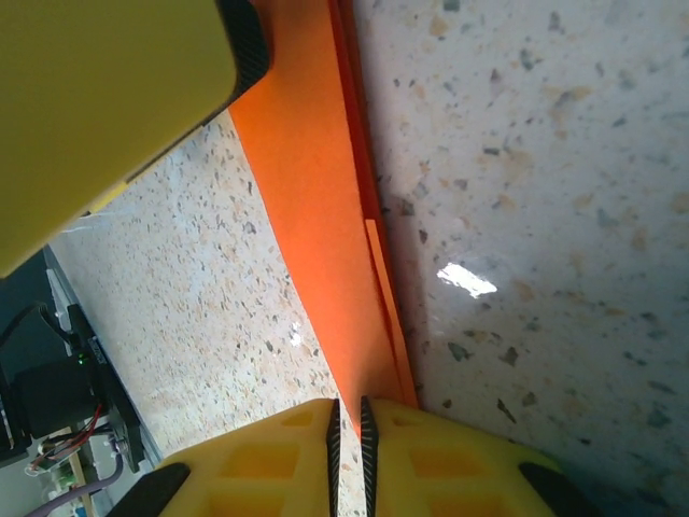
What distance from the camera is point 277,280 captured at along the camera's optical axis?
4.60 inches

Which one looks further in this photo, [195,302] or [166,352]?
[166,352]

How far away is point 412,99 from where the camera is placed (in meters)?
0.069

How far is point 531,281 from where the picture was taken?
6.1cm

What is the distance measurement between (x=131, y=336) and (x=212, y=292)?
16.5 cm

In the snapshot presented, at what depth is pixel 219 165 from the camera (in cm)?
12.6

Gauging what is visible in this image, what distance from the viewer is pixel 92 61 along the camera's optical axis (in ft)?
0.133

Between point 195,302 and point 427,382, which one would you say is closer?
point 427,382

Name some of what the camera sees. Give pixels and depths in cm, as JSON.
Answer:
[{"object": "paper", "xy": [323, 214], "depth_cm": 9.1}]

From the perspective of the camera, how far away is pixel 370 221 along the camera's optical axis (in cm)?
7.9

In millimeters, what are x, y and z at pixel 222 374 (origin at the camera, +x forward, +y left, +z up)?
(167, 49, -44)

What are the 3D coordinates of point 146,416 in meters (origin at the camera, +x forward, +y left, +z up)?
(0.310, 0.147, -0.114)

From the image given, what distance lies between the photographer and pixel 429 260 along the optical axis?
0.074 m

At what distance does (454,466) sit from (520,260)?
0.117 ft

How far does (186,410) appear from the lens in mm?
222

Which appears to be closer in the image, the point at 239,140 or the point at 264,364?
the point at 239,140

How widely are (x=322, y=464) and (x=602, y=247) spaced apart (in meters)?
0.050

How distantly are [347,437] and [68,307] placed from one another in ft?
1.537
